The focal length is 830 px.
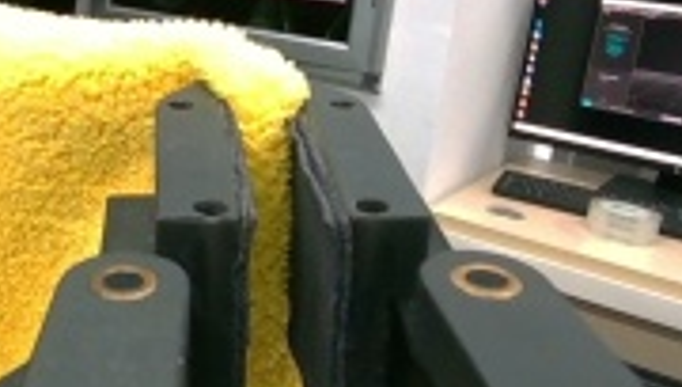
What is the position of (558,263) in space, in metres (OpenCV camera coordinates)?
(0.310, 0.098, 1.315)

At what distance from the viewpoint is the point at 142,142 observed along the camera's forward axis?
0.13m

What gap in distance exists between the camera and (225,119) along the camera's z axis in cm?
10.1

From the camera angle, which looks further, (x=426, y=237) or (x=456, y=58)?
(x=456, y=58)

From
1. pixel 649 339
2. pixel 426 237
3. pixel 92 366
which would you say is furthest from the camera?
pixel 649 339

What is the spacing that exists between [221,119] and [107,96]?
0.03m

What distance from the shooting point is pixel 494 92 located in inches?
63.89

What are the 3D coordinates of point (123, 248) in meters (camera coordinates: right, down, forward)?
(-0.022, 0.006, 0.080)

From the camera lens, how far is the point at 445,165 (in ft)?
4.76

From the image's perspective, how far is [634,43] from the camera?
5.331ft

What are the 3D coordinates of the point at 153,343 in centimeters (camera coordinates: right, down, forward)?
(-1.4, 1.1, 6.1)

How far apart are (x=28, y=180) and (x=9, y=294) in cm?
2.1

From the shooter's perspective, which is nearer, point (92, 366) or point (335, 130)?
point (92, 366)

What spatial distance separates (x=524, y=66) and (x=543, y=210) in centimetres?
36.6

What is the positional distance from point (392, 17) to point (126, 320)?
1.33m

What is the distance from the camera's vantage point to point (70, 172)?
5.05 inches

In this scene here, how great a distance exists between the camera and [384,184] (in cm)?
8.6

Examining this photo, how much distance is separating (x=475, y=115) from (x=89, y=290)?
1.51m

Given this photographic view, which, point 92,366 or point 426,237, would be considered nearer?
point 92,366

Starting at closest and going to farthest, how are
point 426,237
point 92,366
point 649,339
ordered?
point 92,366 < point 426,237 < point 649,339

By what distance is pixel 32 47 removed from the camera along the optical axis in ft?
0.43

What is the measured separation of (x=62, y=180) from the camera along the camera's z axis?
0.13m

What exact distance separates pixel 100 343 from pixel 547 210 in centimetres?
147.5
